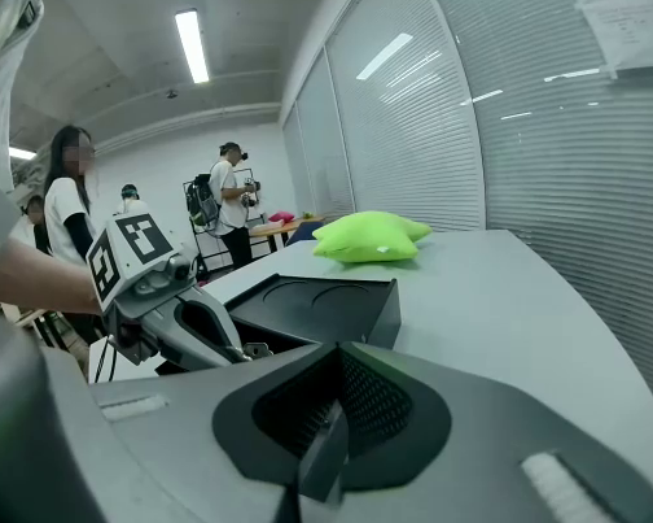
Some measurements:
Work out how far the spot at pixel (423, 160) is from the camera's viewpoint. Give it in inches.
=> 32.4in
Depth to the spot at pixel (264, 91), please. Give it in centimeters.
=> 256.9cm
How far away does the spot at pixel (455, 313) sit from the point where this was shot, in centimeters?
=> 26.8cm
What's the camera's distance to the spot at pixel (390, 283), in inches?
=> 10.1in
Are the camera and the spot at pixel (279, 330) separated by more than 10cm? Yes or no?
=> yes
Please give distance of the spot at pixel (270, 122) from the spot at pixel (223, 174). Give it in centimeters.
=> 218.4cm
